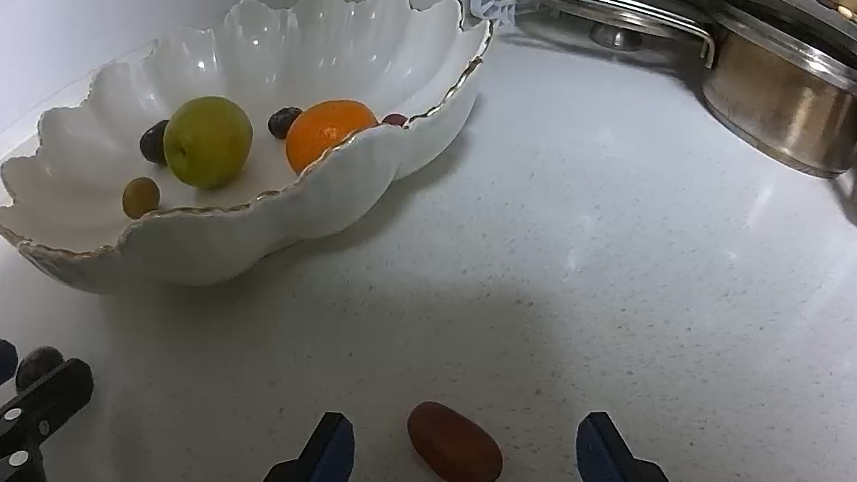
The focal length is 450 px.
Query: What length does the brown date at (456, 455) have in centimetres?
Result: It's about 3.2 cm long.
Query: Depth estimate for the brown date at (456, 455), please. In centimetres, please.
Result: It's roughly 12.1 cm from the lens.
